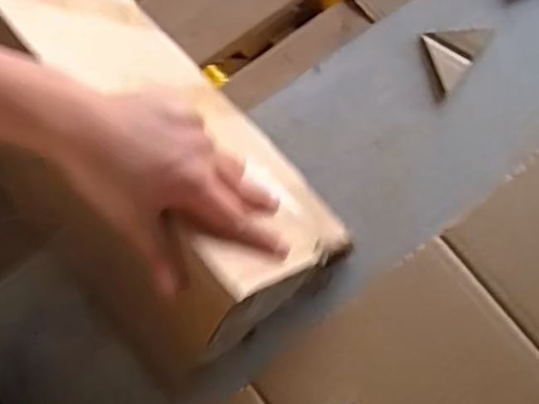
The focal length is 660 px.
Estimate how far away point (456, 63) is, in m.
0.60
